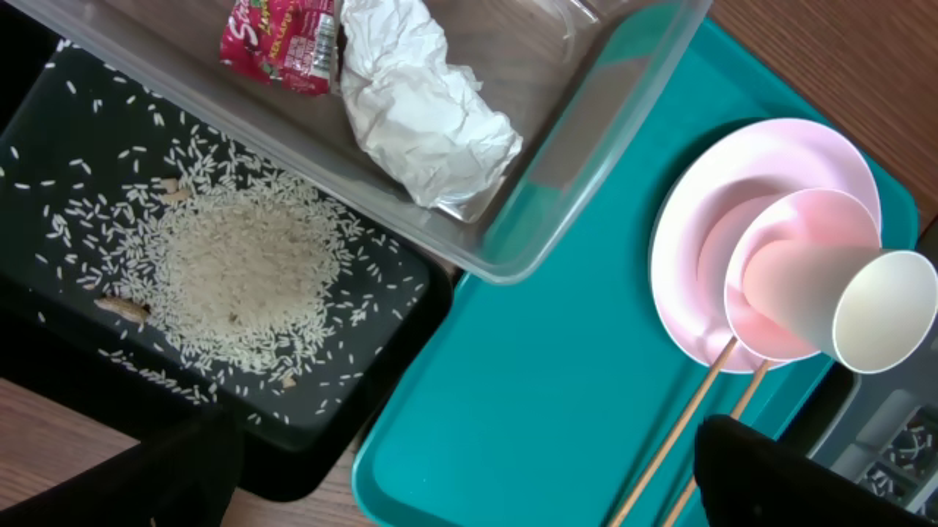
[INFO] fingertip approach distance the red snack wrapper seen at (280,37): 8.5 in
[INFO] fingertip approach distance the crumpled white tissue seen at (418,103): 7.4 in
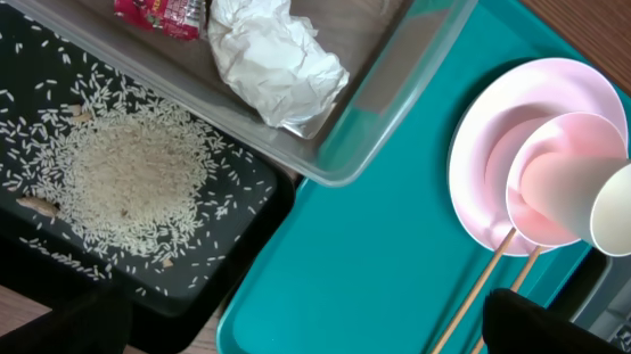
[INFO] fingertip approach distance the smaller pink dish seen at (580,136): 9.5 in
[INFO] fingertip approach distance the tissue seen at (268,44): 7.4 in
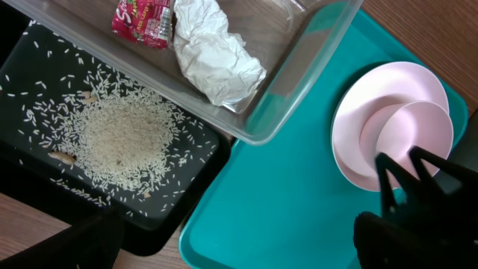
[INFO] fingertip approach distance the crumpled tissue seen at (213,52): 7.5 in
[INFO] fingertip approach distance the red wrapper seen at (143,19): 8.5 in
